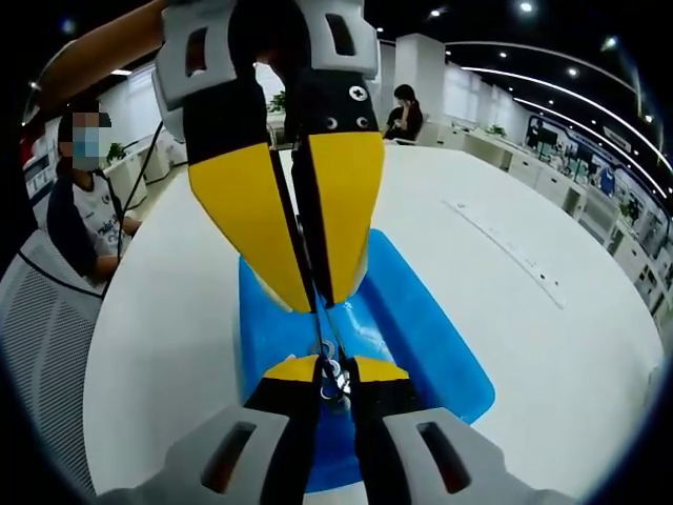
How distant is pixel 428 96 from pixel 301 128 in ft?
15.340

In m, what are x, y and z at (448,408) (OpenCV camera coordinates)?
(0.071, 0.098, 0.106)

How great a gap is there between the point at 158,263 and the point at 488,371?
38.4 cm

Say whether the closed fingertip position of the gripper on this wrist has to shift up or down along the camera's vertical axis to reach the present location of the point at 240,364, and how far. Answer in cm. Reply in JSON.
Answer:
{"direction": "down", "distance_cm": 2.0}

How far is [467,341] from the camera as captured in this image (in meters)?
0.161

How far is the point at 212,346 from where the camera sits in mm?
152

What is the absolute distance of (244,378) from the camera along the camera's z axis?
0.136m

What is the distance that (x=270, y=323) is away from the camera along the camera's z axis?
170 mm

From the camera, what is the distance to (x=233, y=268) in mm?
224

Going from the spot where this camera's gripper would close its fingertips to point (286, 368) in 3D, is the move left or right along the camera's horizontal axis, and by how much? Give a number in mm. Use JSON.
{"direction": "left", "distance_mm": 27}

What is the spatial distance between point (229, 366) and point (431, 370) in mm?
148

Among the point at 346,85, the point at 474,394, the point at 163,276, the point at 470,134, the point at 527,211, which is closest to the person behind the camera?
the point at 346,85

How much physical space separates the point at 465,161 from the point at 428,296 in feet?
2.573

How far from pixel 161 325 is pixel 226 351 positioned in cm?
8.4

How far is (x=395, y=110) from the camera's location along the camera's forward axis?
1.850 meters

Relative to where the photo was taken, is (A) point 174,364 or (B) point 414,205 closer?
(A) point 174,364

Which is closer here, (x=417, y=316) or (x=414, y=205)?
(x=417, y=316)

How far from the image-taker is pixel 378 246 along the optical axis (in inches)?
7.09

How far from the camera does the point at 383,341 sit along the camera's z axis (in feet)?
0.539

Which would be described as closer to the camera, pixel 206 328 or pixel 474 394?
pixel 474 394

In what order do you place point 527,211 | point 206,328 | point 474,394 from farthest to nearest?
point 527,211 > point 206,328 > point 474,394

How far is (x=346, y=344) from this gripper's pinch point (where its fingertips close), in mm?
37

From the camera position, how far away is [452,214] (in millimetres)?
337

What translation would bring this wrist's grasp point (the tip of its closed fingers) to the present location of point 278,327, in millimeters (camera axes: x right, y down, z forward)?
(-53, -5, 43)

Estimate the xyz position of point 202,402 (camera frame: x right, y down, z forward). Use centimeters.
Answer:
(-10.0, 10.6, 11.4)

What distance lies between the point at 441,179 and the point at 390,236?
31.2cm

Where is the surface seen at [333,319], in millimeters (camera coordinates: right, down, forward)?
(-4, 51, 179)
